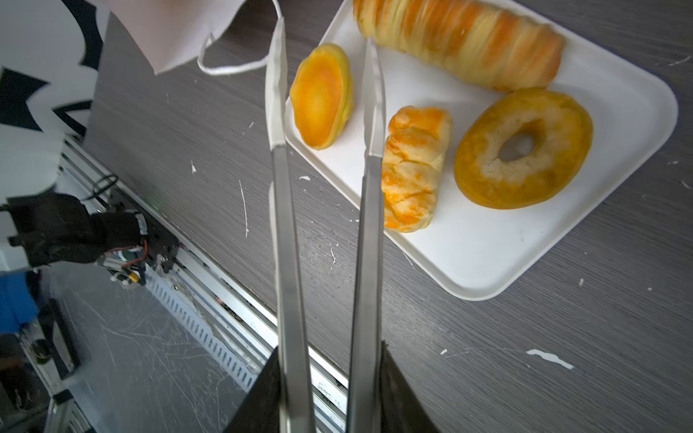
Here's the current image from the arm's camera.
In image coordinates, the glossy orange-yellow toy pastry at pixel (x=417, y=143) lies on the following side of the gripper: right.
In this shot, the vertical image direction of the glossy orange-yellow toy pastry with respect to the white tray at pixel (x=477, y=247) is up.
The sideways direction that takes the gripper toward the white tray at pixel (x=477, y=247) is right.
